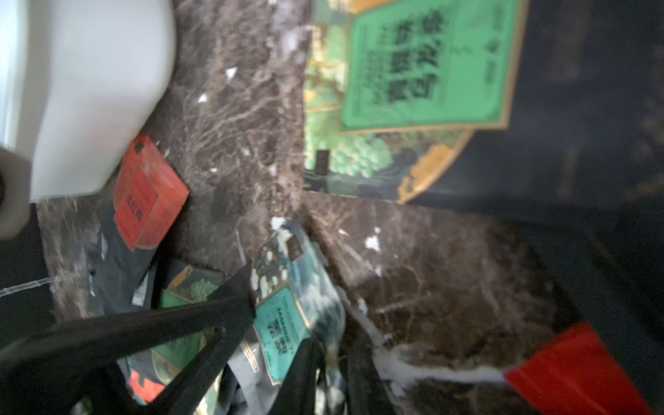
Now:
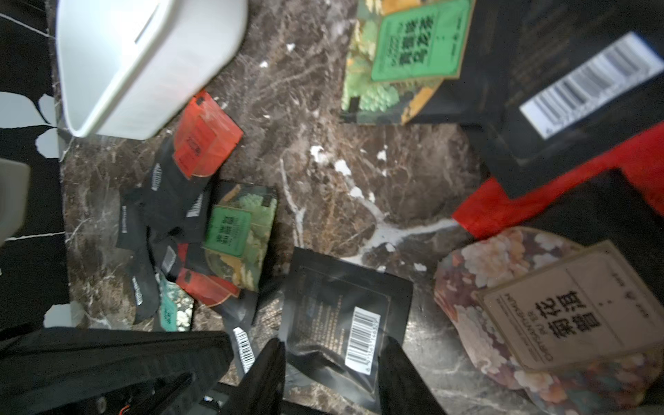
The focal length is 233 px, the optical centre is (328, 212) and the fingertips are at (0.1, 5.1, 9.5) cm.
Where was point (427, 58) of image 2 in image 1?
[439, 90]
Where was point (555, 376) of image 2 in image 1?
out of view
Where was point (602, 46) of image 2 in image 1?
out of view
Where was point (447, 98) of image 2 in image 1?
[485, 167]
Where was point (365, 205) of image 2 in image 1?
[354, 316]
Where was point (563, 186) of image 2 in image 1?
out of view
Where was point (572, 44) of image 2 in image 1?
out of view
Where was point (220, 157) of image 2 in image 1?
[165, 222]
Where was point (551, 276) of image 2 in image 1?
out of view
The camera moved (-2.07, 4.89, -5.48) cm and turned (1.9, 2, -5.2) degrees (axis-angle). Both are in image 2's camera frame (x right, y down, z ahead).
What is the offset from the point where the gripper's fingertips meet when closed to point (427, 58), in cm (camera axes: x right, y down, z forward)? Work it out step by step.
Match in image 1: (439, 90)
Lens distortion: small, but non-square pixels can throw off triangulation
Depth ≈ 12.5 cm
Right of the camera ≈ 5.3 cm
Down from the camera ≈ -7.7 cm
Offset = (right, down, depth) − fingertips = (5.3, -7.7, 12.5) − (0.1, 5.1, 9.5) = (5.2, -12.8, 3.0) cm
Would closing now pinch that exact spot? no
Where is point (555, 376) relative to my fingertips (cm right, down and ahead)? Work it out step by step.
Match in image 1: out of view, so can't triangulate
Depth ≈ 10.0 cm
Right of the camera ≈ 9.8 cm
Down from the camera ≈ 6.6 cm
Offset = (right, down, depth) − fingertips = (9.8, 6.6, 10.0) − (0.1, 5.1, 9.5) = (9.7, 1.5, 0.5) cm
Would closing now pinch that exact spot? no
